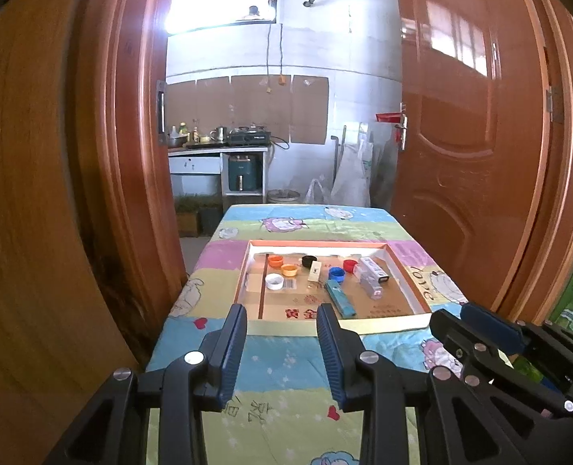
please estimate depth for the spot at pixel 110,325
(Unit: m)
0.211 meters

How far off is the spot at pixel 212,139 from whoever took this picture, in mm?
2072 millimeters

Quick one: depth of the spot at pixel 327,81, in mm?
1935 millimeters

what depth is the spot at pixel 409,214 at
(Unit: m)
1.067 meters

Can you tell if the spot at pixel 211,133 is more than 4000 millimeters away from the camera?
nope

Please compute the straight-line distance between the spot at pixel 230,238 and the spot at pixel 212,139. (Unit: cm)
180.2 centimeters

